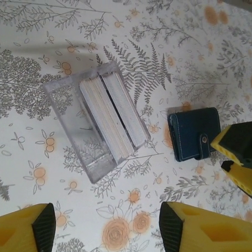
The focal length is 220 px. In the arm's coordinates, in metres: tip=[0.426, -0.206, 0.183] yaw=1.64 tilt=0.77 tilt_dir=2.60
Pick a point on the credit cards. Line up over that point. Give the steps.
Credit cards: pixel (110, 113)
Spot straight below the gripper: (35, 185)
Error right in the picture ≈ 0.056 m
Error up in the picture ≈ 0.071 m
Picture right, in the arm's axes = (cos(yaw), sin(yaw)) = (cos(1.64), sin(1.64)) = (-0.069, 0.998)
Picture up, in the arm's axes = (-sin(yaw), cos(yaw)) = (-0.998, -0.069)
Move = error right × picture right + error up × picture up = 0.056 × (-0.069, 0.998) + 0.071 × (-0.998, -0.069) = (-0.075, 0.051) m
Target = tip + move = (0.426, -0.206) + (-0.075, 0.051) = (0.351, -0.155) m
Length of the move = √((-0.075)² + 0.051²) = 0.091 m
Lined up before the move (within 0.02 m)? 0.091 ≥ 0.02, so no
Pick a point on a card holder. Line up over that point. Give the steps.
Card holder: pixel (193, 133)
Spot straight below the gripper: (35, 185)
Error right in the picture ≈ 0.237 m
Error up in the picture ≈ 0.069 m
Picture right, in the arm's axes = (cos(yaw), sin(yaw)) = (cos(1.64), sin(1.64)) = (-0.069, 0.998)
Picture up, in the arm's axes = (-sin(yaw), cos(yaw)) = (-0.998, -0.069)
Move = error right × picture right + error up × picture up = 0.237 × (-0.069, 0.998) + 0.069 × (-0.998, -0.069) = (-0.085, 0.232) m
Target = tip + move = (0.426, -0.206) + (-0.085, 0.232) = (0.341, 0.026) m
Length of the move = √((-0.085)² + 0.232²) = 0.247 m
Lined up before the move (within 0.02 m)? 0.247 ≥ 0.02, so no
